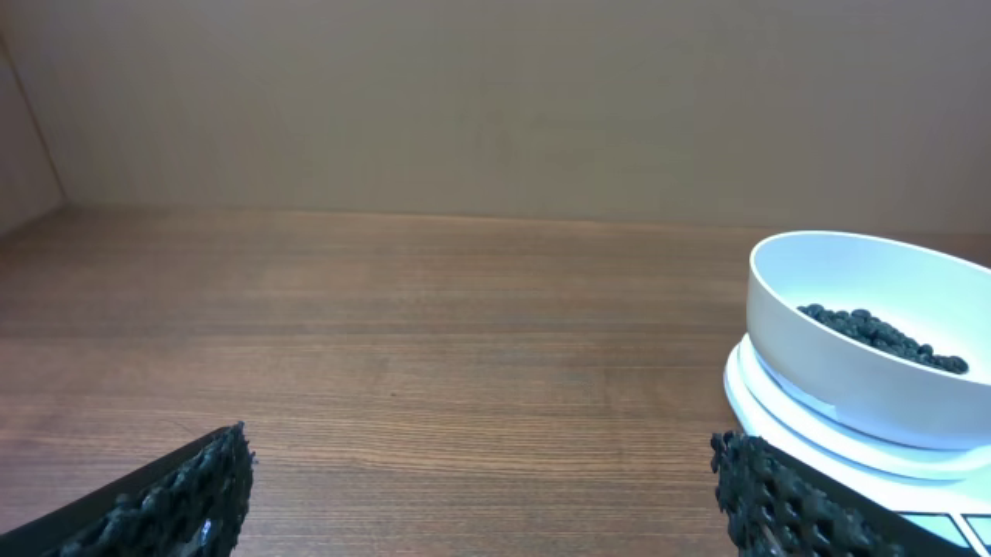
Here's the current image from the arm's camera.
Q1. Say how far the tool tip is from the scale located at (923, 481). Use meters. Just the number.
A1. 0.295

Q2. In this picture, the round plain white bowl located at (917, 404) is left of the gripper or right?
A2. right

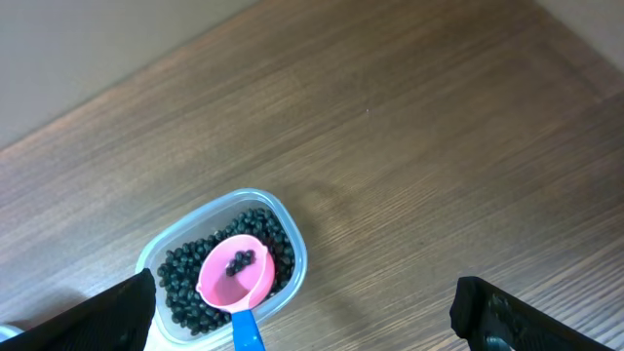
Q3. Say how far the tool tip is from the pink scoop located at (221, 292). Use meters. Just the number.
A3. 0.251

